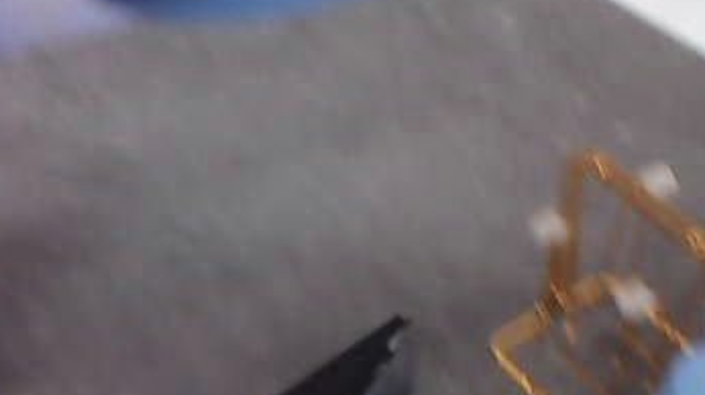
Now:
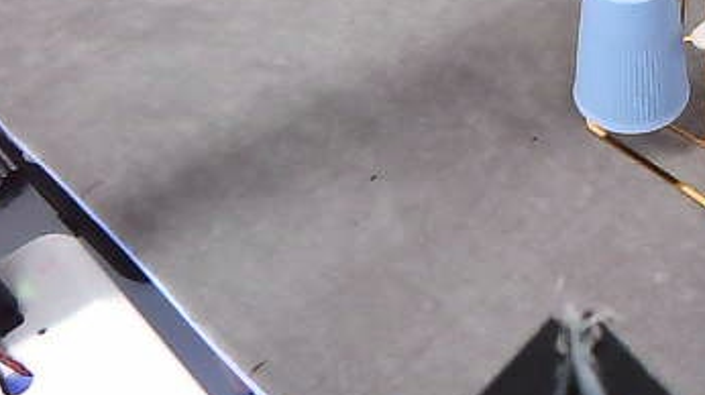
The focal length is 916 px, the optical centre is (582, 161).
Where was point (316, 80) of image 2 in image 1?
[231, 253]
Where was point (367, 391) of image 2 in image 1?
out of view
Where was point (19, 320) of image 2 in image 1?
out of view
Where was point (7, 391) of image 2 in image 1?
out of view
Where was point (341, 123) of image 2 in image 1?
[245, 302]
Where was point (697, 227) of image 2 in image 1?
out of view
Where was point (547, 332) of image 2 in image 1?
on the gripper
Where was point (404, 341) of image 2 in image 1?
out of view
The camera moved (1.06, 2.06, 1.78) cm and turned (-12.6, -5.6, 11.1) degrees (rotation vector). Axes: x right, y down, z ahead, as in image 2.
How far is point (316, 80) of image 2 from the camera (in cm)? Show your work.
Match in image 1: (231, 253)
Lens distortion: small
Without the rotation = (231, 253) rotated by (12.6, 5.6, -11.1) degrees = (336, 107)
Shift in y = 107 − 80 = 27 px
Pixels from centre = 107 − 161 = -54 px
Depth = (focal length × move down − pixels from centre × move ahead) / shift = (916 × 2.06 − (-54) × 1.78) / 27 = (1886.96 − (-96.12)) / 27 = 1983.08 / 27 = 73.4 cm
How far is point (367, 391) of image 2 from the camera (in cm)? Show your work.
Match in image 1: out of view, so can't triangulate
Estimated depth ≈ 55.7 cm
